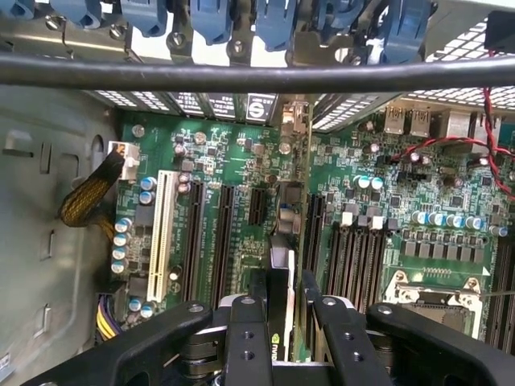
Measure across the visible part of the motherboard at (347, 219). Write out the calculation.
Real span ≈ 28.1 cm
Edge pixels: (116, 212), (509, 225)
Apparent span = √((509 - 116)² + (225 - 212)²) = 393 px
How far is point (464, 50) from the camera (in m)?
0.120
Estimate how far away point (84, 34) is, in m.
0.103
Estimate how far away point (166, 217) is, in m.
0.204
